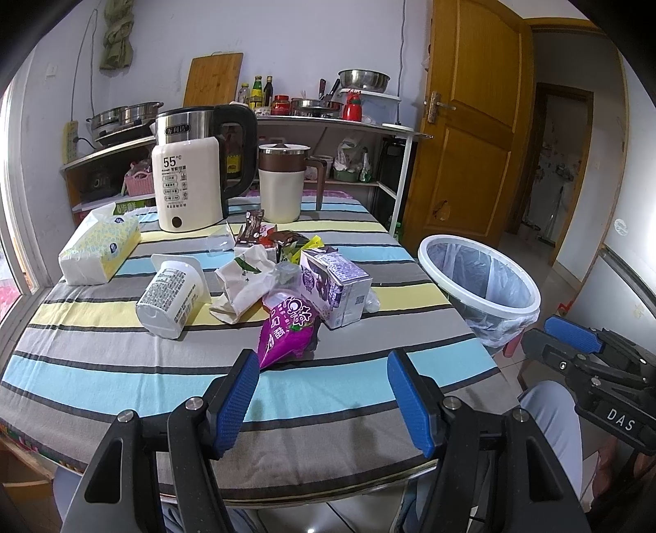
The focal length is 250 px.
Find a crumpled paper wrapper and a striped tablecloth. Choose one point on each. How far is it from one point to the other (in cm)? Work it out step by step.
Crumpled paper wrapper: at (243, 282), depth ≈ 23.5 cm
Striped tablecloth: at (122, 369), depth ≈ 16.5 cm
Gap in the image plane ≈ 13.1 cm
Depth gap = 23.5 - 16.5 = 7.0 cm
Total distance = √(gap in the image plane² + depth gap²) = √(13.1² + 7.0²) = 14.9 cm
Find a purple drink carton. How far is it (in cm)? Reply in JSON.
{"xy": [334, 287], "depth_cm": 21.9}
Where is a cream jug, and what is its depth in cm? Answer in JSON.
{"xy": [283, 184], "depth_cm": 39.6}
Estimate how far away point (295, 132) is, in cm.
123.8
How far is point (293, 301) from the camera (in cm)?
20.2
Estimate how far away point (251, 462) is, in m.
0.130
